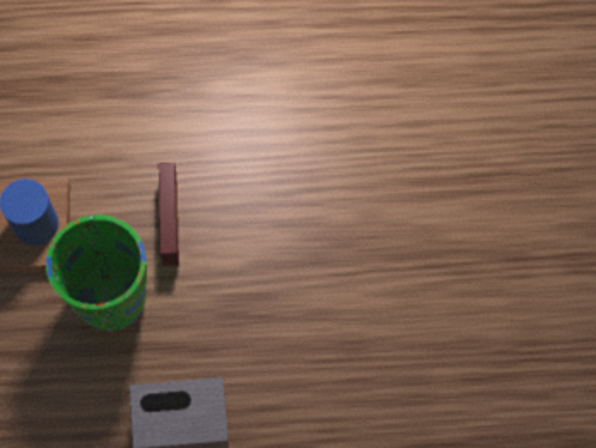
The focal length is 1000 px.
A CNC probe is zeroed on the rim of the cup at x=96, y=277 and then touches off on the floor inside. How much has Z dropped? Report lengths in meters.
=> 0.101
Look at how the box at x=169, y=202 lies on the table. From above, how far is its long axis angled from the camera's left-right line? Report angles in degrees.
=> 86
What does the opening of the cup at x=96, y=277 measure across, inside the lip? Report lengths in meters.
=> 0.078
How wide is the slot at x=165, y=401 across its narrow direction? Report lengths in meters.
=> 0.017
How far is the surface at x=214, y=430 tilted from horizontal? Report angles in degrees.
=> 0
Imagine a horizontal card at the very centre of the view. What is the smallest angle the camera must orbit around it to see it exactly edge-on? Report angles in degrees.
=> 69
